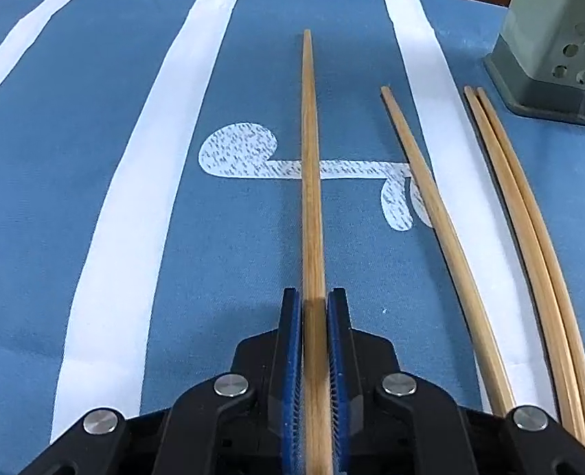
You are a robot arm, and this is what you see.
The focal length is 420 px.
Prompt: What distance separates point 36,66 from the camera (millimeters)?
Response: ~198 millimeters.

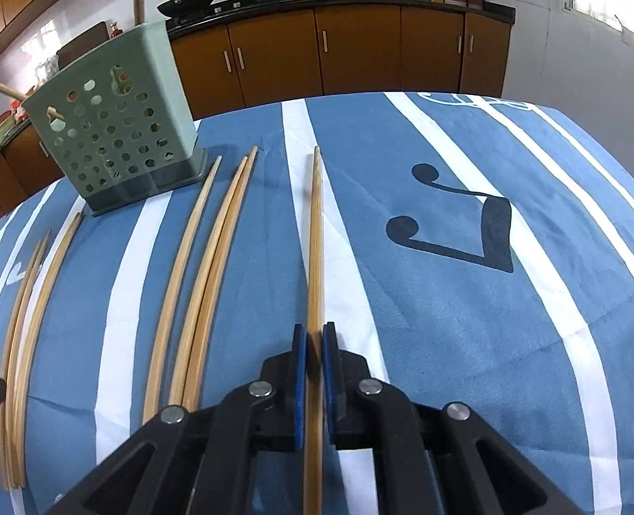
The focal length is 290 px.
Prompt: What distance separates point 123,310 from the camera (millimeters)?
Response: ~145 millimeters.

